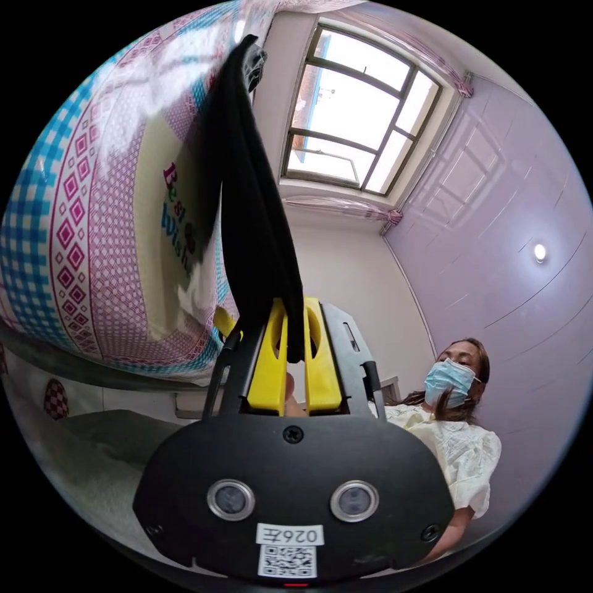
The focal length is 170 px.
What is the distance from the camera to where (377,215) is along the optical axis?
80.98 inches

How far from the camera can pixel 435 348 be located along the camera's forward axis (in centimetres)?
178.5

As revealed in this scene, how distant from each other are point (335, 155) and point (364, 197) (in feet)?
2.206

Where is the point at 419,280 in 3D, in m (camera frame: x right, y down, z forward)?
(1.620, -0.295, 2.015)

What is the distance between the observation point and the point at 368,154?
1532 mm

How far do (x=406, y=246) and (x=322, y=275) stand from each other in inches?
55.00

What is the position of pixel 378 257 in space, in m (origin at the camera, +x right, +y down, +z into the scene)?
(1.087, -0.614, 2.205)

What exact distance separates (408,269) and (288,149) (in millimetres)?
2152

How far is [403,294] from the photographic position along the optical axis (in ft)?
6.626

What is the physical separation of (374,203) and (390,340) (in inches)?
70.32

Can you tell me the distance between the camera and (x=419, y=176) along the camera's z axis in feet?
5.120

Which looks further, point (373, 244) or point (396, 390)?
point (373, 244)

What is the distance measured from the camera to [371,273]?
2.047 m

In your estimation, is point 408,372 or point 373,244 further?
point 373,244

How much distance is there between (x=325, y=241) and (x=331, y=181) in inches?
31.02

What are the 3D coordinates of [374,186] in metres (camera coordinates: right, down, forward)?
(1.073, -1.660, 2.039)

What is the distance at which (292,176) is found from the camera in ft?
5.642

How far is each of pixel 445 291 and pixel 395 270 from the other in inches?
29.47

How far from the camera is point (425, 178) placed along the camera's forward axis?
1.483 metres

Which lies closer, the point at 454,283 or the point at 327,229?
the point at 454,283

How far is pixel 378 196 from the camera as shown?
207.7 cm
